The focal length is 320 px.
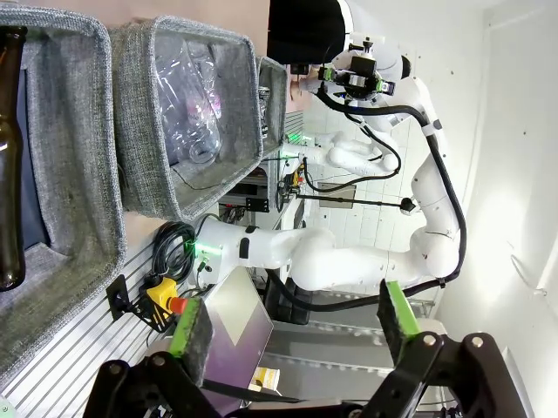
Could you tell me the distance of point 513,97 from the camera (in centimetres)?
216.2

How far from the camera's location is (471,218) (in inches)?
119.38

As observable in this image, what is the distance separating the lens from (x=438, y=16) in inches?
102.30

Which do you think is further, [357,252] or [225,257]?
[225,257]

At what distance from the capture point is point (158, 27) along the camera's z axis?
0.833 ft

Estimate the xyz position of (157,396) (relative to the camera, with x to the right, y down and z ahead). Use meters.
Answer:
(-0.042, 0.063, 0.091)

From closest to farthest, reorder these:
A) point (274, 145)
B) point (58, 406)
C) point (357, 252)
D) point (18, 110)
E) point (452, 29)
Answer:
point (18, 110) < point (58, 406) < point (357, 252) < point (274, 145) < point (452, 29)

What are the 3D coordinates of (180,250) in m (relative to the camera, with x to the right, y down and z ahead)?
(-0.250, 0.093, 0.778)

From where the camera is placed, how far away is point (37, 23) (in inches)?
5.41

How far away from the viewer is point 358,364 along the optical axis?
3121mm

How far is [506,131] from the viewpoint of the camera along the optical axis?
2318 mm

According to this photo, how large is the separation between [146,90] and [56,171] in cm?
11.3

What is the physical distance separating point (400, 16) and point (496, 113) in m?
1.424

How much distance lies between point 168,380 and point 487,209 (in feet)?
11.011

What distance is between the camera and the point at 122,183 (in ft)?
1.013

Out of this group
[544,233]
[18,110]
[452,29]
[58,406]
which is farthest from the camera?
[452,29]

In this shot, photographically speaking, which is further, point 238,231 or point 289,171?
point 289,171

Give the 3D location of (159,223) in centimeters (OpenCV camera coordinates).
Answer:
(-18.4, 1.5, 46.6)

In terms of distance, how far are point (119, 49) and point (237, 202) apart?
1719 millimetres

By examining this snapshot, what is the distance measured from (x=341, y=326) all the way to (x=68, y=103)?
3.714 metres

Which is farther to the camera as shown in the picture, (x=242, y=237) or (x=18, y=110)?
(x=242, y=237)

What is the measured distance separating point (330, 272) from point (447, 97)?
305.9cm

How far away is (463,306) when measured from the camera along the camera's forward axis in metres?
2.985
